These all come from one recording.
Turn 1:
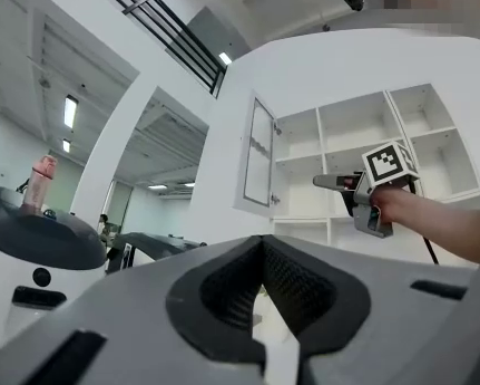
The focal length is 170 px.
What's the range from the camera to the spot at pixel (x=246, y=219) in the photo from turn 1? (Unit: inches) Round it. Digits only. 50
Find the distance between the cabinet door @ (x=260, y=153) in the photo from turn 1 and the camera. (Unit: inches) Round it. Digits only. 32
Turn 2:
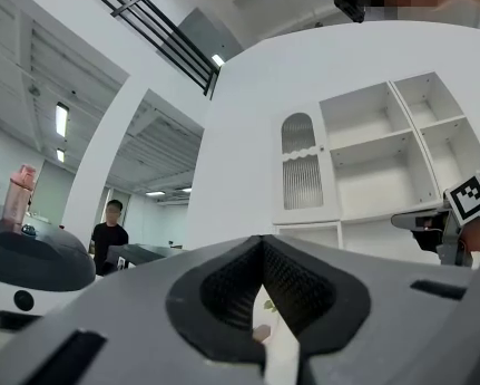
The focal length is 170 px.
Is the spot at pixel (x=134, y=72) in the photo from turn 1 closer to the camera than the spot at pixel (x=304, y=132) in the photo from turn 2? No.
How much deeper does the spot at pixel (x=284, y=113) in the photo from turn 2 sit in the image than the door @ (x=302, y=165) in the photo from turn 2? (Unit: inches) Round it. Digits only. 5
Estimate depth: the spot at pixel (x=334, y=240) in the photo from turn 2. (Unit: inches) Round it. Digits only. 33
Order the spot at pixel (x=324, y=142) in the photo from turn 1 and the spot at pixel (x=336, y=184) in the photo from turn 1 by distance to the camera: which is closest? spot at pixel (x=336, y=184) in the photo from turn 1
